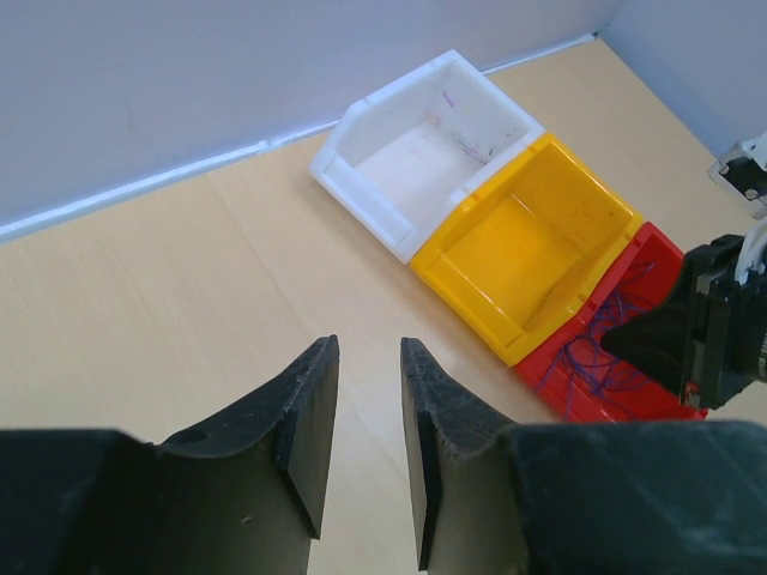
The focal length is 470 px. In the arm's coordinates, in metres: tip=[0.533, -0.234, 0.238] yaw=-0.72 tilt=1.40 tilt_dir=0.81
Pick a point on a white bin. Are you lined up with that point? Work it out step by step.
White bin: at (421, 156)
Spot straight below the gripper: (306, 457)
Offset right in the picture ~ 0.088 m
Offset up in the picture ~ 0.288 m
Picture right, in the arm's axes = (cos(yaw), sin(yaw)) = (cos(-0.72), sin(-0.72)) = (0.752, -0.659)
Picture up, in the arm's axes = (-sin(yaw), cos(yaw)) = (0.659, 0.752)
Move = offset right * picture right + offset up * picture up = 0.088 * (0.752, -0.659) + 0.288 * (0.659, 0.752) = (0.256, 0.159) m
Goal = tip + move = (0.533, -0.234) + (0.256, 0.159) = (0.789, -0.075) m
Distance to move = sqrt(0.256**2 + 0.159**2) = 0.301 m
Lined up (within 0.02 m)? 0.301 >= 0.02, so no
